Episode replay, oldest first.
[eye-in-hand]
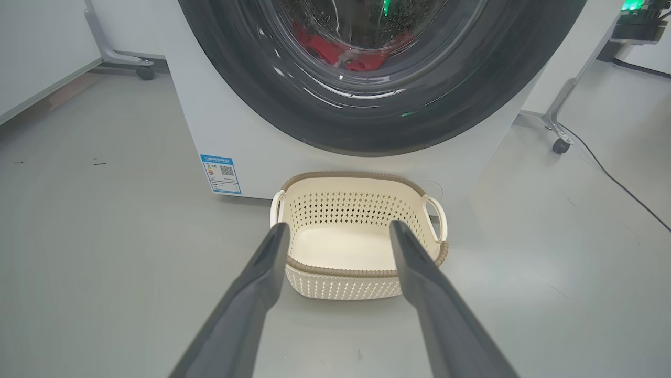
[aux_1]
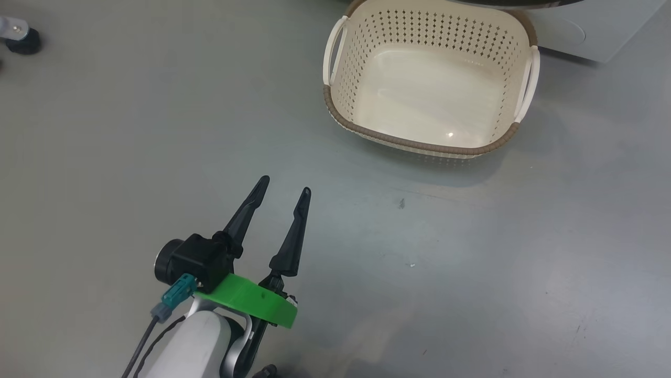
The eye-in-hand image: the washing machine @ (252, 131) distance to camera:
0.392 m.
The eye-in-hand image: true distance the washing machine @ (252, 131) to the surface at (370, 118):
0.182 m.
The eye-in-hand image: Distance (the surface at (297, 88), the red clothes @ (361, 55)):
0.110 m.
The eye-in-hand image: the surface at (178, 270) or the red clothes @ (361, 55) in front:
The red clothes @ (361, 55).
